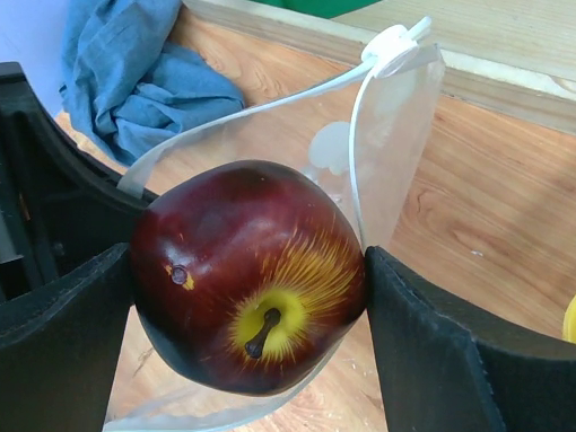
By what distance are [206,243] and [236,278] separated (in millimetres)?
13

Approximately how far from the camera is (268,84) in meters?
0.514

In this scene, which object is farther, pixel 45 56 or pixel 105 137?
pixel 45 56

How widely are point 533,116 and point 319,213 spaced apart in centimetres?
33.5

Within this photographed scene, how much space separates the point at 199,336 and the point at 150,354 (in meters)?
0.378

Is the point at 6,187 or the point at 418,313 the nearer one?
the point at 418,313

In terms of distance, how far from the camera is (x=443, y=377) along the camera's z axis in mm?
83

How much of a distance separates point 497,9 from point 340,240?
41.5cm

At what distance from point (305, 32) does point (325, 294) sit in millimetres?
400

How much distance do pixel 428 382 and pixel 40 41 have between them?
71.9 centimetres

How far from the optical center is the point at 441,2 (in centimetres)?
45.9

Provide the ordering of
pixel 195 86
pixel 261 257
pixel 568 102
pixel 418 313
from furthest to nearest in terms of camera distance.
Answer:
pixel 195 86
pixel 568 102
pixel 261 257
pixel 418 313

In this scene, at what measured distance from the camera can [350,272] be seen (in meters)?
0.133

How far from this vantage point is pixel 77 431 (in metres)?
0.100

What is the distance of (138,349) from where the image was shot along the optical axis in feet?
1.533

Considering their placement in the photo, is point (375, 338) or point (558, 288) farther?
point (558, 288)

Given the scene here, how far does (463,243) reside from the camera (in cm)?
38.5

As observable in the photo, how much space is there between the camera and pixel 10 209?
0.130 m

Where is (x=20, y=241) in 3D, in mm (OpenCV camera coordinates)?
(-86, 8, 138)

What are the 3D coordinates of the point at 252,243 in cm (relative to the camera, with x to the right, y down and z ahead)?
(-1.0, 0.7, 11.9)

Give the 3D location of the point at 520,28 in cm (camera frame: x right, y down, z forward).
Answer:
(22.1, -17.9, 41.9)

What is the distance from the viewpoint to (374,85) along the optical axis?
165 millimetres

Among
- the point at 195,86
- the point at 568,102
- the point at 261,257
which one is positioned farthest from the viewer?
the point at 195,86
